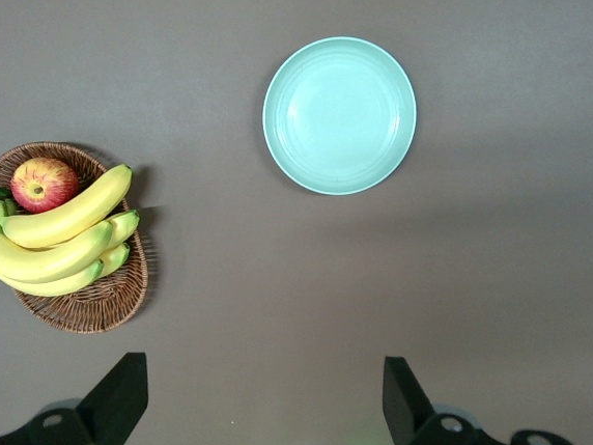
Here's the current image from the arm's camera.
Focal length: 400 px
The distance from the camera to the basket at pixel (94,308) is five hundred eighty-seven millimetres.
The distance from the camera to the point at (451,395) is six hundred forty-four millimetres.
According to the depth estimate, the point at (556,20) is five hundred nineteen millimetres from the camera.
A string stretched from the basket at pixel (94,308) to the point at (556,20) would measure seven hundred forty-five millimetres.
